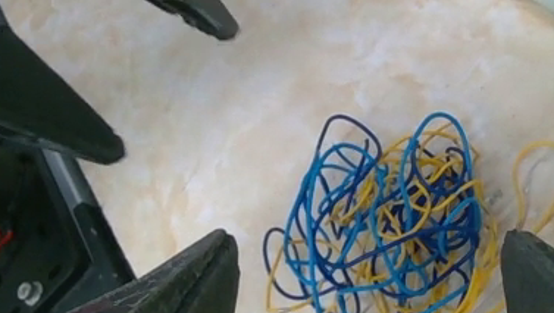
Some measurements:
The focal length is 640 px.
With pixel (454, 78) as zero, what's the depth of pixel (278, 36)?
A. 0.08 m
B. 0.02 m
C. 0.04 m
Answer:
A.
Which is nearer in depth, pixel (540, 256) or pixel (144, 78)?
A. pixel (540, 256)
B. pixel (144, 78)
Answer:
A.
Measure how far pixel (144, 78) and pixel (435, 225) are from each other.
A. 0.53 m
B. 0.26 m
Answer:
B.
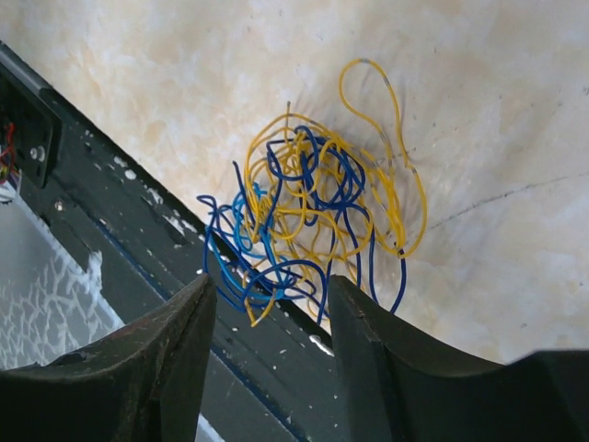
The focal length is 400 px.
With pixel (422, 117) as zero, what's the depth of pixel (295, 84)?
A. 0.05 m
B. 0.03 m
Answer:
B.
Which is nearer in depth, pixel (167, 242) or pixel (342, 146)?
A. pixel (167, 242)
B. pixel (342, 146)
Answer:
B.
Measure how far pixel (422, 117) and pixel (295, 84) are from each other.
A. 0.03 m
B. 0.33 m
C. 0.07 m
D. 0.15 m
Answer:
C.
